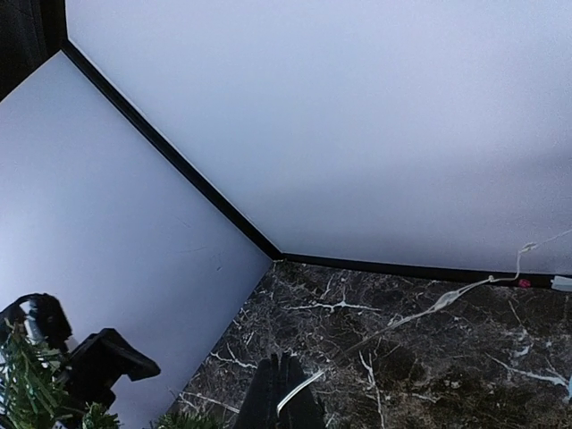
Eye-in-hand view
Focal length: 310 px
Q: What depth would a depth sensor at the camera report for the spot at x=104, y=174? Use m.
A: 0.733 m
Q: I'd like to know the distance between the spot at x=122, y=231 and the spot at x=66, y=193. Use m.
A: 0.189 m
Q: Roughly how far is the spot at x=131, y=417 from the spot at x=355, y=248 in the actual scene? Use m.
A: 0.817 m
